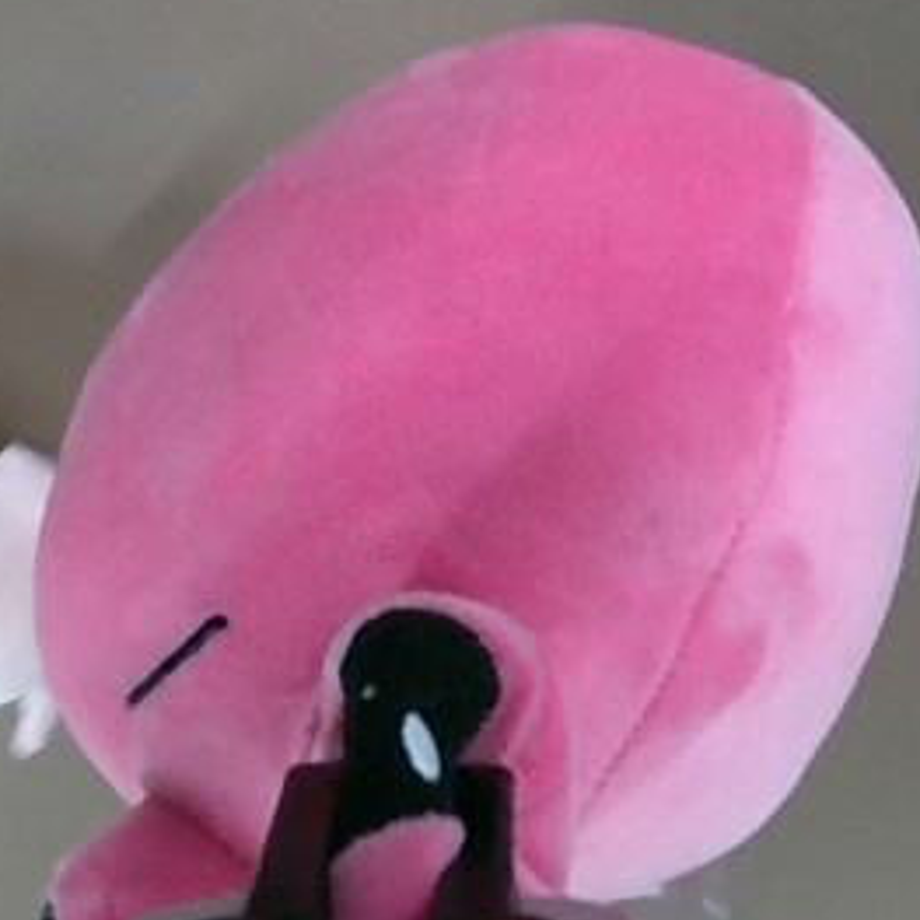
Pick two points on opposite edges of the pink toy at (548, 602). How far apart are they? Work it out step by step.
Real size ~ 12.9 cm
Edge pixels: (96, 371), (819, 741)
Size in the image = sqrt((819 - 96)**2 + (741 - 371)**2) = 812 px
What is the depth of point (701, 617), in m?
0.189
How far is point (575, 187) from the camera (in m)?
0.202
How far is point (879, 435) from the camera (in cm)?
20.9
